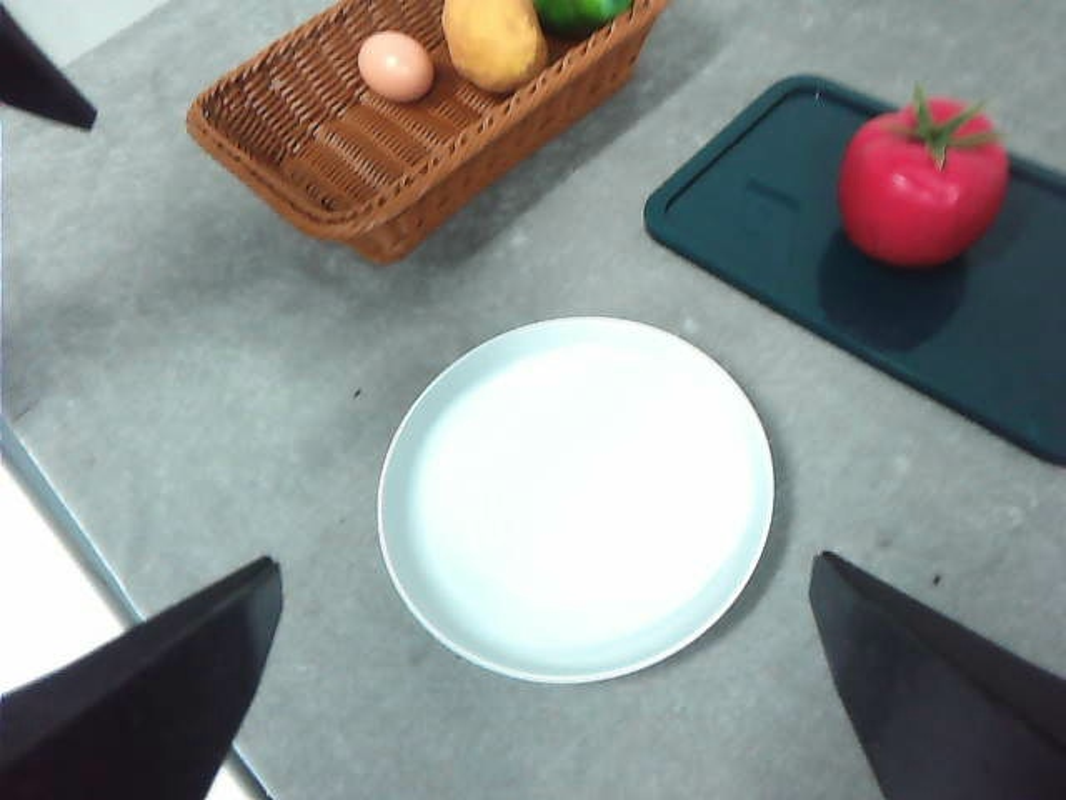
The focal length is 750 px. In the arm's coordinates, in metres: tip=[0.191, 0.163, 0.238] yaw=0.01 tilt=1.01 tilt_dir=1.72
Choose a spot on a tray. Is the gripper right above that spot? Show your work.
Tray: at (783, 234)
Going straight down, the gripper lands at: (659, 793)
Gap right in the image ≈ 0.094 m
Gap up in the image ≈ 0.277 m
Image right, in the arm's axes = (cos(yaw), sin(yaw)) = (cos(0.01), sin(0.01)) = (1.000, 0.010)
Image up, in the arm's axes = (-sin(yaw), cos(yaw)) = (-0.010, 1.000)
Move = gap right × image right + gap up × image up = 0.094 × (1.000, 0.010) + 0.277 × (-0.010, 1.000) = (0.091, 0.278) m
New position = tip + move = (0.191, 0.163) + (0.091, 0.278) = (0.282, 0.441) m
Distance to move = √(0.091² + 0.278²) = 0.293 m
Lined up (within 0.02 m)? 0.293 ≥ 0.02, so no
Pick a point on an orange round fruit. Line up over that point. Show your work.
Orange round fruit: at (495, 37)
Going straight down, the gripper lands at: (659, 793)
Gap right in the image ≈ -0.060 m
Gap up in the image ≈ 0.400 m
Image right, in the arm's axes = (cos(yaw), sin(yaw)) = (cos(0.01), sin(0.01)) = (1.000, 0.010)
Image up, in the arm's axes = (-sin(yaw), cos(yaw)) = (-0.010, 1.000)
Move = gap right × image right + gap up × image up = -0.060 × (1.000, 0.010) + 0.400 × (-0.010, 1.000) = (-0.064, 0.399) m
New position = tip + move = (0.191, 0.163) + (-0.064, 0.399) = (0.127, 0.562) m
Distance to move = √((-0.064)² + 0.399²) = 0.404 m
Lined up to begin with (within 0.02 m)? 0.404 ≥ 0.02, so no
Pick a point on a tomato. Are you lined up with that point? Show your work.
Tomato: at (920, 185)
Going straight down, the gripper lands at: (659, 793)
Gap right in the image ≈ 0.145 m
Gap up in the image ≈ 0.239 m
Image right, in the arm's axes = (cos(yaw), sin(yaw)) = (cos(0.01), sin(0.01)) = (1.000, 0.010)
Image up, in the arm's axes = (-sin(yaw), cos(yaw)) = (-0.010, 1.000)
Move = gap right × image right + gap up × image up = 0.145 × (1.000, 0.010) + 0.239 × (-0.010, 1.000) = (0.143, 0.240) m
New position = tip + move = (0.191, 0.163) + (0.143, 0.240) = (0.334, 0.403) m
Distance to move = √(0.143² + 0.240²) = 0.279 m
Lined up (within 0.02 m)? 0.279 ≥ 0.02, so no
